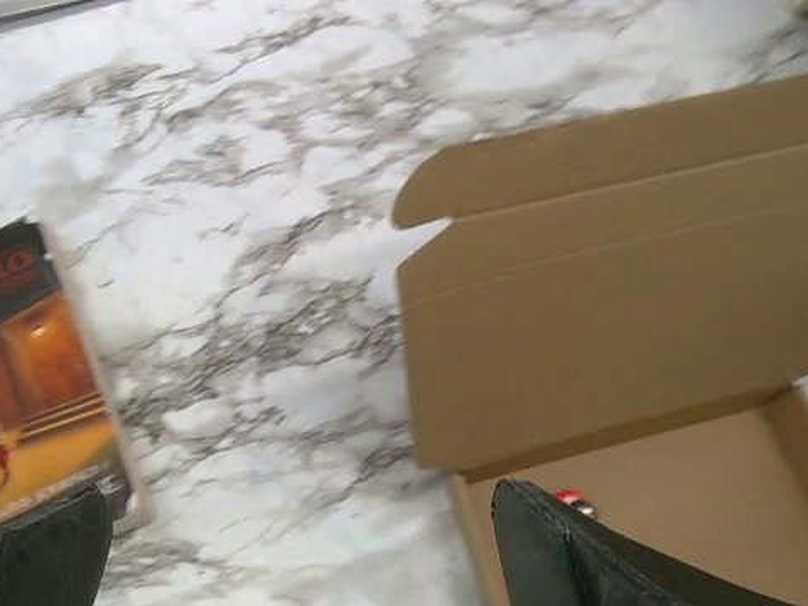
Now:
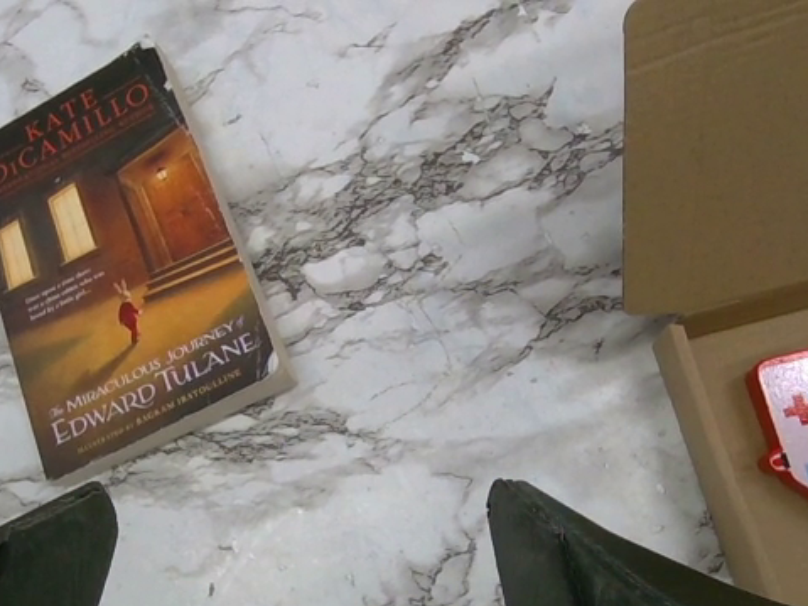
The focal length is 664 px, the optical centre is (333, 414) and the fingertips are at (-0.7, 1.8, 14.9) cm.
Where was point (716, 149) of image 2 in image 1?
[470, 353]
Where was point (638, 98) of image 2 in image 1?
[411, 320]
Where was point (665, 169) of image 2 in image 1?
[435, 366]
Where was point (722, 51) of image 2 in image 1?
[465, 294]
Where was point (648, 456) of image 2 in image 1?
[443, 578]
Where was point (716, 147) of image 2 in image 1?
[470, 352]
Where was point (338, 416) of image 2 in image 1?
[190, 546]
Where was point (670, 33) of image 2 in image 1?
[429, 281]
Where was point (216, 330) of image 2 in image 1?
[83, 472]
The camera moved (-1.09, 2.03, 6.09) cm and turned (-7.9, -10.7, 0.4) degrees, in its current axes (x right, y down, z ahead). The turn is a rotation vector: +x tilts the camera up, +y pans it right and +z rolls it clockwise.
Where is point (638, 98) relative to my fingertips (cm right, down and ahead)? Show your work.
In image 1: (411, 320)
Lens distortion: small
Corrected for the turn = (411, 320) rotated by (7.9, 10.7, -0.4) degrees = (545, 217)
Parallax in y = 217 - 98 = 119 px
Pixels from centre = 217 - 414 = -197 px
Depth = (focal length * move down - pixels from centre * move ahead) / parallax = (664 * 2.03 - (-197) * 6.09) / 119 = (1347.92 - (-1199.73)) / 119 = 2547.65 / 119 = 21.4 cm
Right of the camera: about 10.0 cm
Down from the camera: about -10.3 cm
Offset = (right, down, depth) - fingertips = (10.0, -10.3, 21.4) - (-0.7, 1.8, 14.9) = (10.7, -12.1, 6.5) cm
Is that point where the fingertips would close? no
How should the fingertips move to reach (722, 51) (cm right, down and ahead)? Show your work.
In image 1: (465, 294)
Lens distortion: small
Corrected for the turn = (465, 294) rotated by (7.9, 10.7, -0.4) degrees = (607, 184)
Parallax in y = 184 - 51 = 133 px
Pixels from centre = 184 - 414 = -230 px
Depth = (focal length * move down - pixels from centre * move ahead) / parallax = (664 * 2.03 - (-230) * 6.09) / 133 = (1347.92 - (-1400.7)) / 133 = 2748.62 / 133 = 20.7 cm
Right of the camera: about 12.3 cm
Down from the camera: about -11.5 cm
Offset = (right, down, depth) - fingertips = (12.3, -11.5, 20.7) - (-0.7, 1.8, 14.9) = (13.0, -13.3, 5.8) cm
Is that point where the fingertips would close? no
